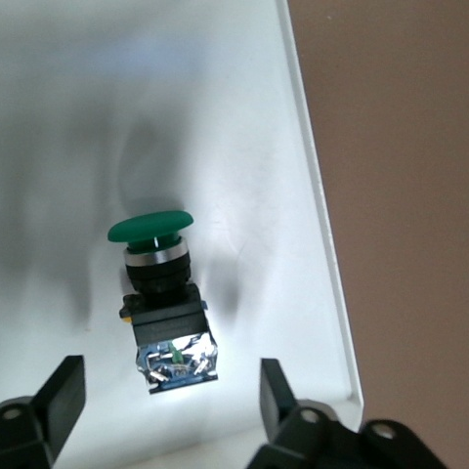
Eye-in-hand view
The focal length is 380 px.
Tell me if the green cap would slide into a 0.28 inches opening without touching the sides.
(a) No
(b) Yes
(a) No

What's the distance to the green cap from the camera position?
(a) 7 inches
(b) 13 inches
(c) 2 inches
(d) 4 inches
(a) 7 inches

